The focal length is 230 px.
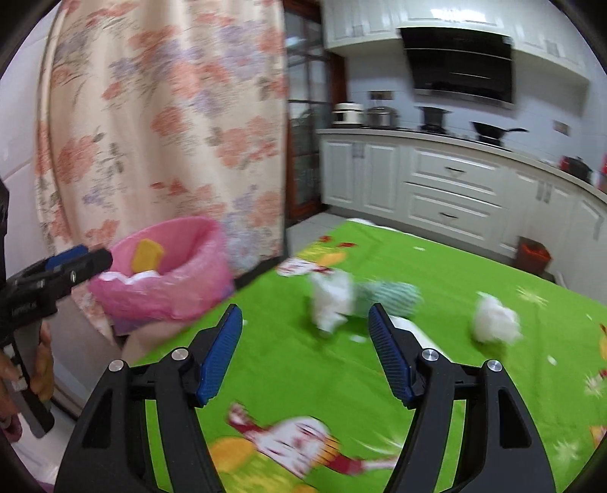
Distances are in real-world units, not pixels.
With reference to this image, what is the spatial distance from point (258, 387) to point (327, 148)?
1957 millimetres

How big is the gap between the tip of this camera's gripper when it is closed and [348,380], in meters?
0.118

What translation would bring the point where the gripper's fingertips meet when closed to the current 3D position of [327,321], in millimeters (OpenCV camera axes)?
(23, 36, 104)

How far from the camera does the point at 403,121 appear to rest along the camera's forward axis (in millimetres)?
1757

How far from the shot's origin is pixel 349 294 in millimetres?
245

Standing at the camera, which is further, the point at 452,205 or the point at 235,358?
the point at 452,205

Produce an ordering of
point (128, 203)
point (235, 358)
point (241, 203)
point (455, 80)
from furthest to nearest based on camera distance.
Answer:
1. point (455, 80)
2. point (241, 203)
3. point (128, 203)
4. point (235, 358)

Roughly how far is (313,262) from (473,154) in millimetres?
1423

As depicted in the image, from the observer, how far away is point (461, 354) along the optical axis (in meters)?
0.196

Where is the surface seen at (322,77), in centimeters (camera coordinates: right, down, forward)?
(17.7, -173.9, 186.8)

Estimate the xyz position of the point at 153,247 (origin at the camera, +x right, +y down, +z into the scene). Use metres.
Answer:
(-0.284, -0.006, 0.372)

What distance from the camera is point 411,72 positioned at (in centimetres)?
135.3

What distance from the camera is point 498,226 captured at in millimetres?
1154

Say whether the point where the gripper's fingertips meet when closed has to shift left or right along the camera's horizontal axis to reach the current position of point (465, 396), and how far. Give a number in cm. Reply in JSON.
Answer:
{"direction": "right", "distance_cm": 5.8}

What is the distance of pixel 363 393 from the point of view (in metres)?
0.182

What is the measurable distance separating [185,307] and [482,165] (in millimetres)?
1637

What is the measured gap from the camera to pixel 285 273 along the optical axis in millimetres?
358

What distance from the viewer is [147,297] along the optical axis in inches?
8.42

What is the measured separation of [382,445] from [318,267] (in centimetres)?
27.0

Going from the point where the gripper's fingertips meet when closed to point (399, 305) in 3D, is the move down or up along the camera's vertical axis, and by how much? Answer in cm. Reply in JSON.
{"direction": "down", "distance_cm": 2.2}

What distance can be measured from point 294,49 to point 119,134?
2.012 metres

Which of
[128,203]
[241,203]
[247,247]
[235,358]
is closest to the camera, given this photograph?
[235,358]

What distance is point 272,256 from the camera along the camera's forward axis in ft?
2.561

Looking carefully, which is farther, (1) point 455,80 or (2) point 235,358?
(1) point 455,80

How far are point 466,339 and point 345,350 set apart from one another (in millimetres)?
147

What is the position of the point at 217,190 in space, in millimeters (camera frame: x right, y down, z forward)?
(-218, -151, 540)

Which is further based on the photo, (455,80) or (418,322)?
(455,80)
